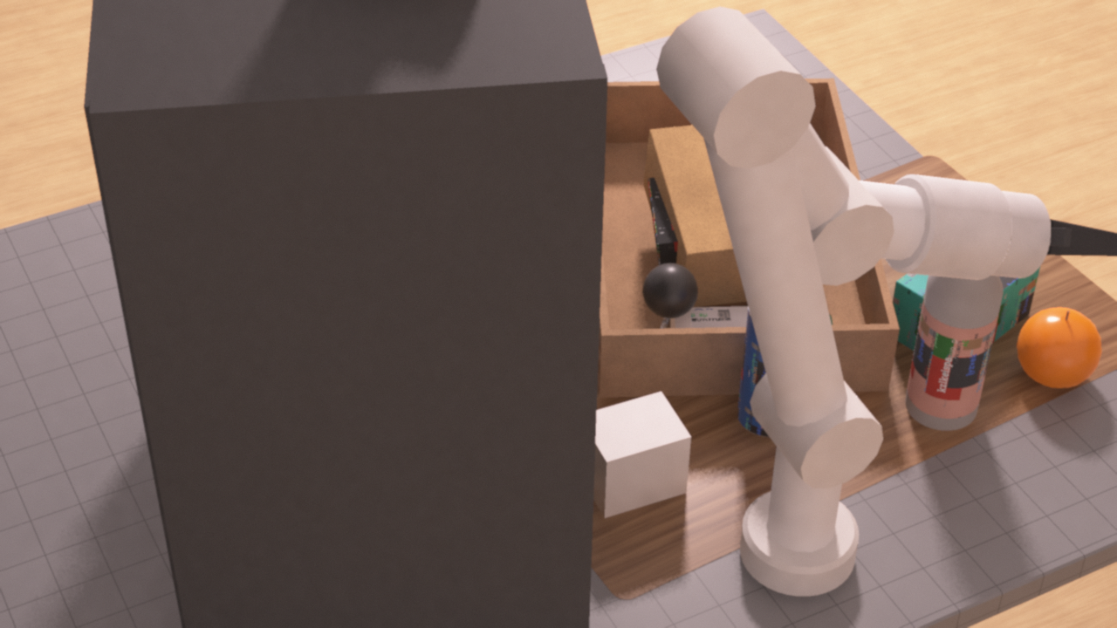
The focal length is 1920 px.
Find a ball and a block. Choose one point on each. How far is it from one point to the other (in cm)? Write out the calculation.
Ball: at (670, 290), depth ~ 168.7 cm
Block: at (639, 454), depth ~ 157.4 cm
Offset across the image ~ 13.9 cm
Depth offset = 168.7 - 157.4 = 11.3 cm
Straight-line distance = sqrt(offset across the image**2 + depth offset**2) = sqrt(13.9**2 + 11.3**2) = 17.9 cm
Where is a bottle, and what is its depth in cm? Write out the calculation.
Pixel: (952, 350)
Opposite edges: (916, 343), (989, 357)
Span in pixels = sqrt((989 - 916)**2 + (357 - 343)**2) = 74 px
True span ~ 6.2 cm
Depth = focal length * true span / span in pixels = 1920 * 6.2 / 74 = 160.9 cm
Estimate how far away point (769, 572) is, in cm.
153.7
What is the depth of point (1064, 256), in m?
2.89
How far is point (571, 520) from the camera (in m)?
1.38
